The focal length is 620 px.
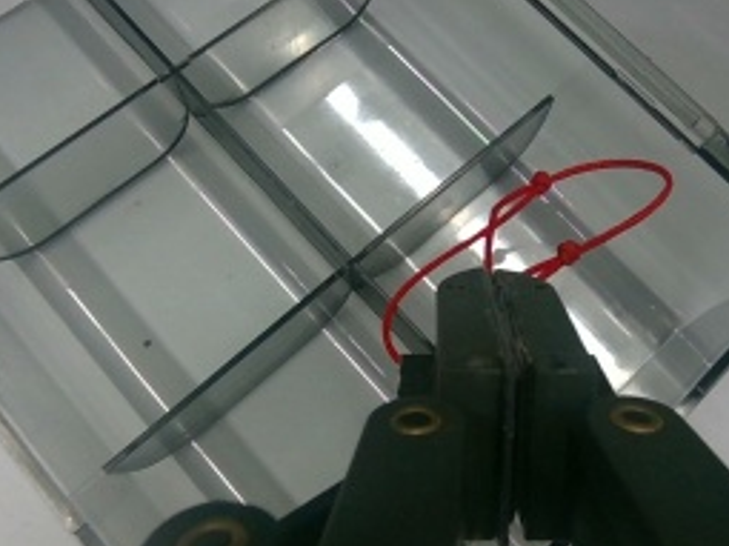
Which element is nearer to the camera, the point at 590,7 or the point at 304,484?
the point at 304,484

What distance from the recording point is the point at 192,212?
156 millimetres

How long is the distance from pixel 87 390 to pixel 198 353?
0.025 meters

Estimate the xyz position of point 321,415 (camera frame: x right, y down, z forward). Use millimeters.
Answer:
(-9, 32, 141)

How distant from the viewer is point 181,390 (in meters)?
0.144

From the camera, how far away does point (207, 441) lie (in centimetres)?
14.1

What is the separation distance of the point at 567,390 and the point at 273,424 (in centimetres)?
8.3

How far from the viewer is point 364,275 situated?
13.8cm

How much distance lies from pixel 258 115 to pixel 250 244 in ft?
0.113

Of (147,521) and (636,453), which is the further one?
(147,521)

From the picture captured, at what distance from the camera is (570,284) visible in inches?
5.81

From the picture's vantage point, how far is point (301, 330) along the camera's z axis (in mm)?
135

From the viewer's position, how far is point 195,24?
0.562 feet

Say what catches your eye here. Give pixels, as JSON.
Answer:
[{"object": "clear box", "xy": [15, 158]}]

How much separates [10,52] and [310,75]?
0.251 ft

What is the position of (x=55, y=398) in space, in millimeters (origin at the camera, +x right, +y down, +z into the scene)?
(-68, 28, 146)

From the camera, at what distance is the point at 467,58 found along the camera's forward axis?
16.6cm
